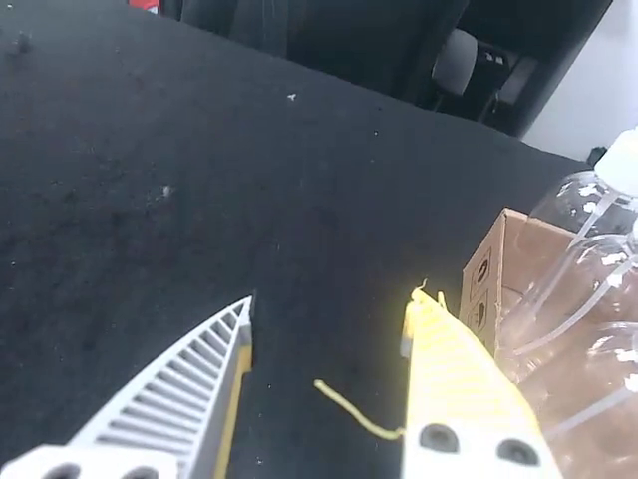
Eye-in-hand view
Question: Depth to point [305, 311], please. I need it in m. Roughly is fine.
Answer: 0.30m.

Question: Of point [271, 272] and point [291, 183], is the latter farther from the camera? Reply YES or NO.
Answer: YES.

Question: Point [212, 295] from point [269, 20], distance in m? Roughly is fine.
Answer: 0.47m.

Question: Distance of point [291, 183] relative to point [305, 311] in m? Roughly is fine.
Answer: 0.13m.

Question: Straight-line distance, point [421, 250] to point [79, 229] in m? Roughly is fine.
Answer: 0.25m.

Question: Depth of point [212, 295] from the viewer in m? Roughly is fine.
Answer: 0.29m.

Question: Could you estimate how far point [421, 250] is from the camera in m? Roughly is fine.
Answer: 0.36m.

Question: Does point [79, 229] lie farther from the camera than point [269, 20]? Reply YES or NO.
Answer: NO.

